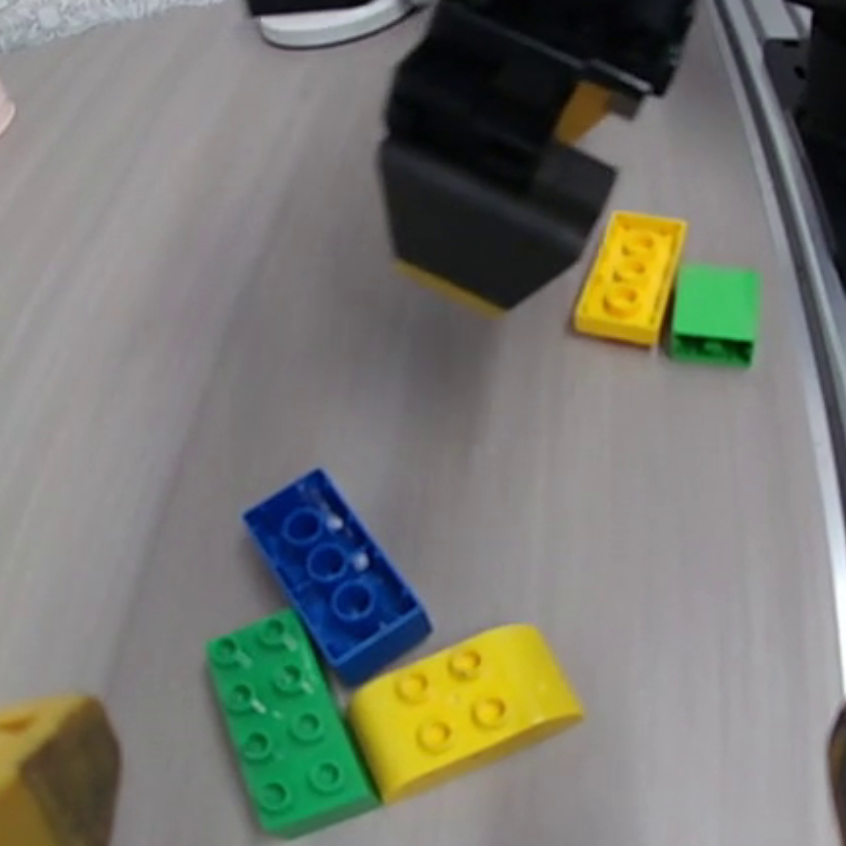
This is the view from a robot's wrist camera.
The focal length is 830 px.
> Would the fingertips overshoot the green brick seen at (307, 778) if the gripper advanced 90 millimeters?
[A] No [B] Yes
[B]
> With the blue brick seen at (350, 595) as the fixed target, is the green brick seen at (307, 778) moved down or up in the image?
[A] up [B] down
[A]
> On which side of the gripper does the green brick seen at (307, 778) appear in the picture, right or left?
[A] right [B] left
[B]
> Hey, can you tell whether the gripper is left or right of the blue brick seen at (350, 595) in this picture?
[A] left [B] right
[B]
